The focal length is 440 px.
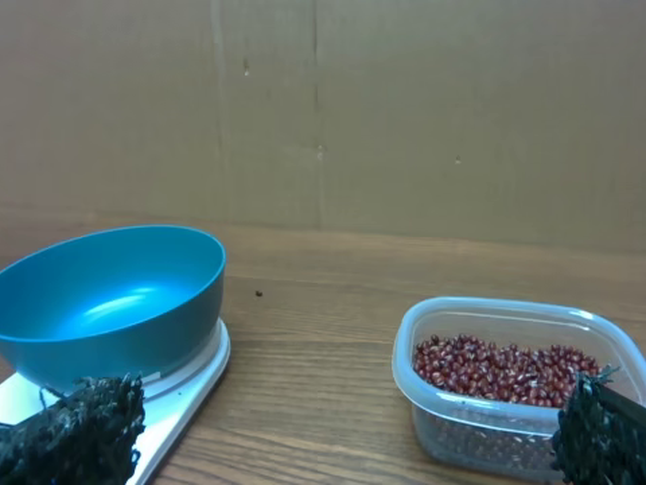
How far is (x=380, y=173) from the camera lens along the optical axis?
60.1cm

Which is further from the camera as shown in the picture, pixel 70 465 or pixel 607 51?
pixel 607 51

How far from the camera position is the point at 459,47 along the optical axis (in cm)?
51.3

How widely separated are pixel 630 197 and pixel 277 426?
19.94 inches

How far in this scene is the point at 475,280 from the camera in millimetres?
501

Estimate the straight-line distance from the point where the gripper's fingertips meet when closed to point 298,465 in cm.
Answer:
23.1

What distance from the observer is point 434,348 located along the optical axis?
0.327 m

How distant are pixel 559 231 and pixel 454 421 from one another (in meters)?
0.421

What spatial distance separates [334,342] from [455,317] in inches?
4.89

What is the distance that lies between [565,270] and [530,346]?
0.237 m

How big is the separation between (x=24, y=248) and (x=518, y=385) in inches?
25.52

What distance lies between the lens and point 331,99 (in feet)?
1.899

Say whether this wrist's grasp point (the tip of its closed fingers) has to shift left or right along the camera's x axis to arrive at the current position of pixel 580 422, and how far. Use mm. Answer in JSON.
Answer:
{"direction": "right", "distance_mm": 46}

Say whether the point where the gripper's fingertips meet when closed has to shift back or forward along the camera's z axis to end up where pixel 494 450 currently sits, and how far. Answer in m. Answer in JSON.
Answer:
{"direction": "forward", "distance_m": 0.161}

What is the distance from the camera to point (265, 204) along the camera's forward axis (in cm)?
66.5

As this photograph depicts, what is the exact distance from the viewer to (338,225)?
64.8cm

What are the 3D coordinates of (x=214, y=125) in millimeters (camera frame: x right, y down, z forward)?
(-154, -167, 637)

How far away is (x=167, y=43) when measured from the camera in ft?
1.994

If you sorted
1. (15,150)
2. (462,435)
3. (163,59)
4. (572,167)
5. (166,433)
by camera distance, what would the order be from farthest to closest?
(15,150)
(163,59)
(572,167)
(166,433)
(462,435)

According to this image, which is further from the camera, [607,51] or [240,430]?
[607,51]

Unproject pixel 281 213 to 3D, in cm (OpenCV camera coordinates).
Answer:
(-6.0, -4.4, 66.5)

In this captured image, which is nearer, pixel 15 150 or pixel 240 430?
pixel 240 430

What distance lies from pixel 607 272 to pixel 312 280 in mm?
358

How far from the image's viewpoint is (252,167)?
648 mm

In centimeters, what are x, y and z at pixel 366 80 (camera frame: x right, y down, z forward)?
(5.7, -20.9, 55.7)

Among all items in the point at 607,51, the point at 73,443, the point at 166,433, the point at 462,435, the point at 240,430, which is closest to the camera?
the point at 73,443

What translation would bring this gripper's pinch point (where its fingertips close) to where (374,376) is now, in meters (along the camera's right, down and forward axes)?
(0.037, 0.078, 0.270)
